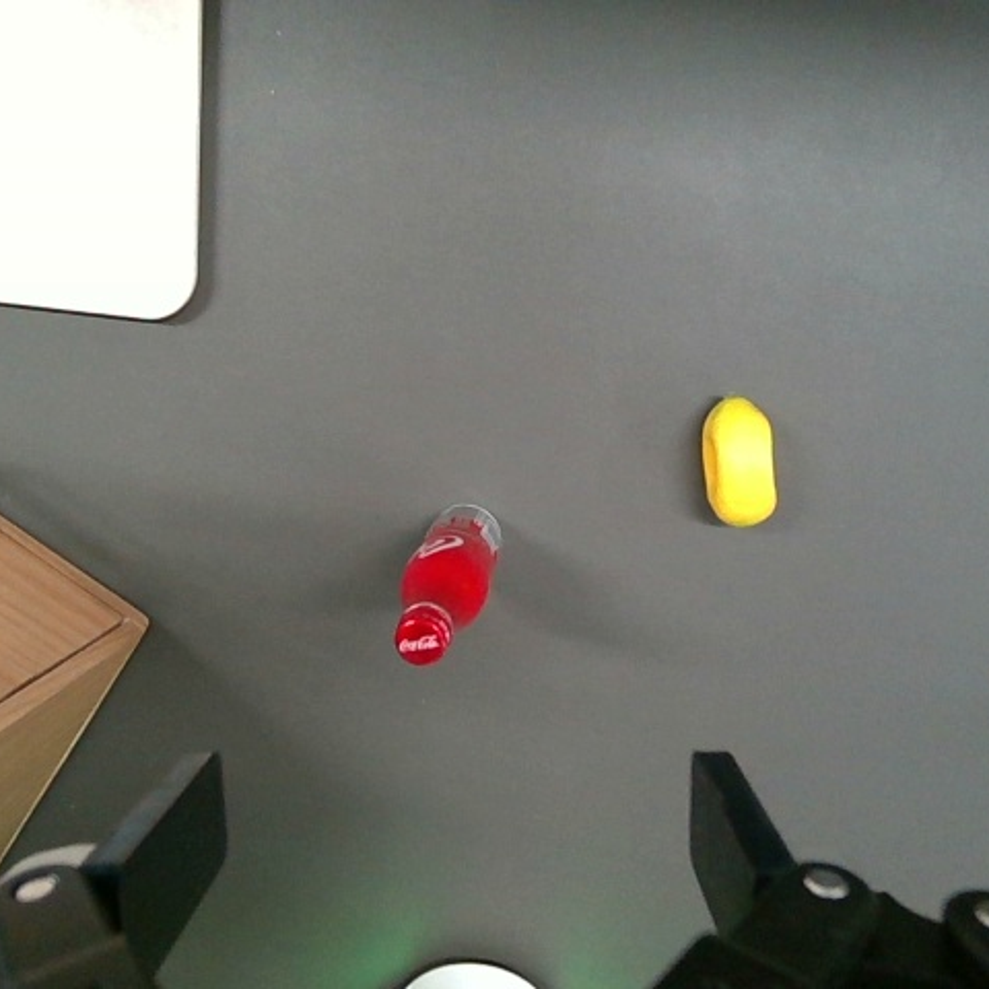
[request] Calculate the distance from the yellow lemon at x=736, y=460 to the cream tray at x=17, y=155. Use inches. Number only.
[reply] 20.7
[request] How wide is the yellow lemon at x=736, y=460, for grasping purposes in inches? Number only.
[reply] 1.9
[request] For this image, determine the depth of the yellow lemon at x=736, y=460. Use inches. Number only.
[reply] 19.7
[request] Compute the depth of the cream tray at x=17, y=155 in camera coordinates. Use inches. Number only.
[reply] 21.2
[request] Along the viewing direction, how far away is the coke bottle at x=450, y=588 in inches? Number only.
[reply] 17.4
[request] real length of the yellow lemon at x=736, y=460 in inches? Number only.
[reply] 3.3
